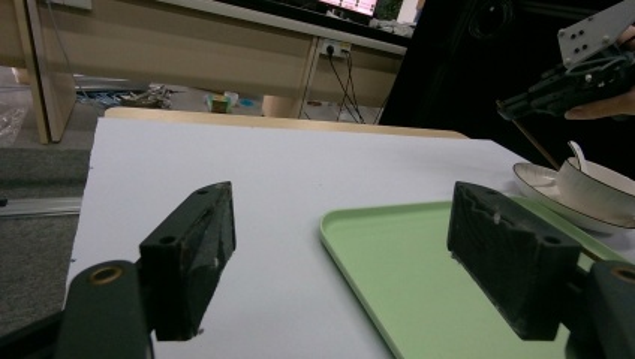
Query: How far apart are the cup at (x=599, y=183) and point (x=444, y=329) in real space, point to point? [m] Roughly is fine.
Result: Measured in 3D, the distance from the cup at (x=599, y=183) to point (x=444, y=329) is 0.36 meters.
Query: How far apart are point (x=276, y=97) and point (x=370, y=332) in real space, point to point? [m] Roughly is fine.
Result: Measured in 3D, the distance from point (x=276, y=97) to point (x=370, y=332) is 1.99 meters.
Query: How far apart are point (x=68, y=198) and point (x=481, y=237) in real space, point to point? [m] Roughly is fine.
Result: Measured in 3D, the distance from point (x=68, y=198) to point (x=481, y=237) is 1.43 meters.
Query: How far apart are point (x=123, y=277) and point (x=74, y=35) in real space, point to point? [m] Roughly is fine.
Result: Measured in 3D, the distance from point (x=123, y=277) to point (x=74, y=35) is 1.67 meters.
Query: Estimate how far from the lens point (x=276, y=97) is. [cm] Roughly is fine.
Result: Looking through the camera, point (x=276, y=97) is about 210 centimeters away.
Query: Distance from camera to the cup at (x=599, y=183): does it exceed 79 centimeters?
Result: No.
